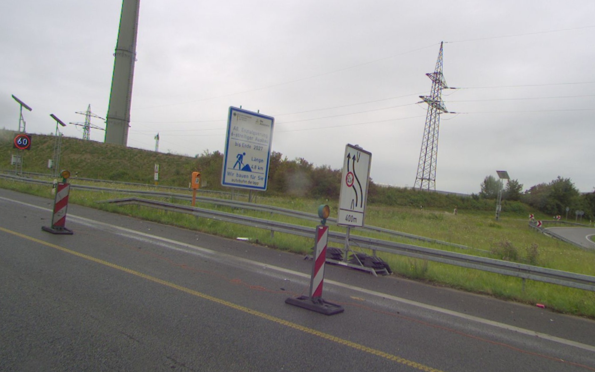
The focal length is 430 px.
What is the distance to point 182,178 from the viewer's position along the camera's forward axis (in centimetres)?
6286

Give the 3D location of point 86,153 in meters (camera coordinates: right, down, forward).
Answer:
(-30.53, -4.41, 66.79)

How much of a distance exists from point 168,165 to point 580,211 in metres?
67.0

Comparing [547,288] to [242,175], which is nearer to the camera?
[547,288]

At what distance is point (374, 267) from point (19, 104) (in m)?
36.2

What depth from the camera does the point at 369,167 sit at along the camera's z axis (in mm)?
11681

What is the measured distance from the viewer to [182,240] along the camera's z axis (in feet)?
41.1

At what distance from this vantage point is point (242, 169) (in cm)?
2473

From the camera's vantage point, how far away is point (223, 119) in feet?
78.7

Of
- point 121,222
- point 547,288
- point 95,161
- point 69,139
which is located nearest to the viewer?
point 547,288

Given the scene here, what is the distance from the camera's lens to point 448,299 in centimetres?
814

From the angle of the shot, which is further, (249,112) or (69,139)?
(69,139)

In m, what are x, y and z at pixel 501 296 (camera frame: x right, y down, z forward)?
(4.47, 2.34, 8.98)

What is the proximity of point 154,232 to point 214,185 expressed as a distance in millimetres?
48906

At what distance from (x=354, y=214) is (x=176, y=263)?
4726mm

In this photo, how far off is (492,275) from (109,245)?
32.7 ft

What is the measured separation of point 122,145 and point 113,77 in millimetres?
19497

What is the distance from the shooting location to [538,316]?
24.3 feet

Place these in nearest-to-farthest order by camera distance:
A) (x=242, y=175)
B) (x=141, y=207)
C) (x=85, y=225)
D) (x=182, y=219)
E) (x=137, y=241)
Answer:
(x=137, y=241) → (x=85, y=225) → (x=182, y=219) → (x=141, y=207) → (x=242, y=175)

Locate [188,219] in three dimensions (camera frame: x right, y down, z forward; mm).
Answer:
(-4253, 1302, 17594)

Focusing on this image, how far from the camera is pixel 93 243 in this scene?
395 inches

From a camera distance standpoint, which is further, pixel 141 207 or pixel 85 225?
pixel 141 207

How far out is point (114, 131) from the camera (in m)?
82.0
